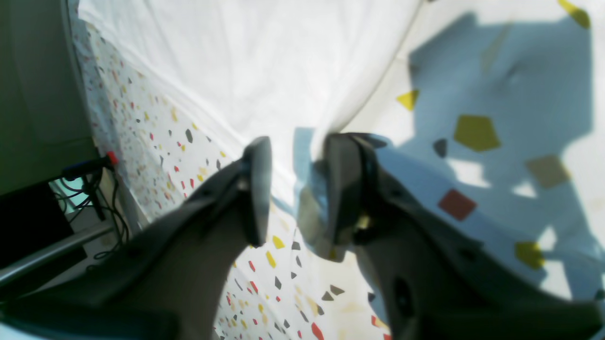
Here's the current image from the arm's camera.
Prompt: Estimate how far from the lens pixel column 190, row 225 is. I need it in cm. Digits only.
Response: 6.9

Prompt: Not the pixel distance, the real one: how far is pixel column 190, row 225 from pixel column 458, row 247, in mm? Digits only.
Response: 69

